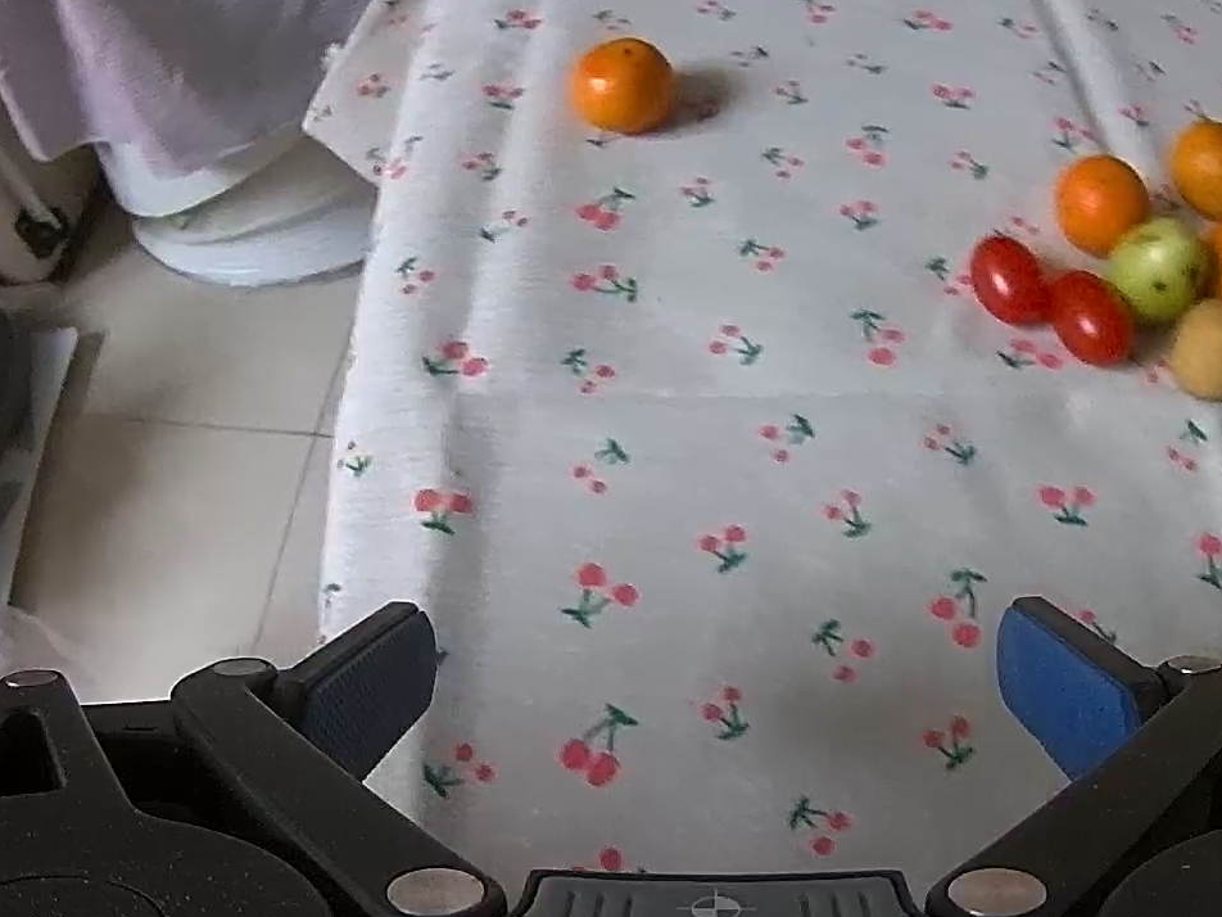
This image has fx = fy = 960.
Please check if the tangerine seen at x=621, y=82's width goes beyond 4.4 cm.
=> no
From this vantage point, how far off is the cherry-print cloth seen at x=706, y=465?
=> 23.6 cm
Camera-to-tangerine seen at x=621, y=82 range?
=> 29.1 cm
